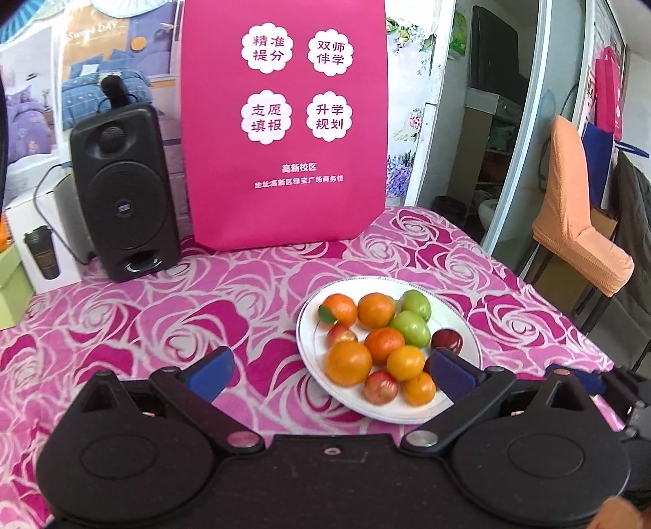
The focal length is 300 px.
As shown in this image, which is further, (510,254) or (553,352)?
(510,254)

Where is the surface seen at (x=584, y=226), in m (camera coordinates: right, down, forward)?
(0.954, -0.200, 0.844)

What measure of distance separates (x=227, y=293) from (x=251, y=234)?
97mm

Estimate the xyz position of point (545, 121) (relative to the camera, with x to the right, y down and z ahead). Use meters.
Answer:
(0.759, -0.562, 0.771)

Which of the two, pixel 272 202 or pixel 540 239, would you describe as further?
pixel 540 239

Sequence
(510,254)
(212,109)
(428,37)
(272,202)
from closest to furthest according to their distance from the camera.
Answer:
(212,109), (272,202), (428,37), (510,254)

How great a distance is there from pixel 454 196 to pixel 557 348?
201.7 centimetres

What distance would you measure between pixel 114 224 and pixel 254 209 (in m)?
0.19

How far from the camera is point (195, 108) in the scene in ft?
0.94

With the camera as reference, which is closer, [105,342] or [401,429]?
[401,429]

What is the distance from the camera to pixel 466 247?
0.52m

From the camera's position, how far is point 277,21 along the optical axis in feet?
0.90

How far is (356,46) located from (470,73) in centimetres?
185.3

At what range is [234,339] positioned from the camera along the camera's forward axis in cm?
30.5

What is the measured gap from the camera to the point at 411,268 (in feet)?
1.46

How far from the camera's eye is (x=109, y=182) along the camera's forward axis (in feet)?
0.88

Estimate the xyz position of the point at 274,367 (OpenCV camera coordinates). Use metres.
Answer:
(-0.057, 0.087, 0.284)

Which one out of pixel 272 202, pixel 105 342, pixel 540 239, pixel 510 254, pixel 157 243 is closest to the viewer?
pixel 105 342

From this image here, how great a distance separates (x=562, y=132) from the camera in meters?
0.74

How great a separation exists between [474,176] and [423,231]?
1.71 meters

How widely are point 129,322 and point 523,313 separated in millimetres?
531

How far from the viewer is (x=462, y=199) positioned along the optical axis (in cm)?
205.0

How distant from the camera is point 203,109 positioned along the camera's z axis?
29.4cm
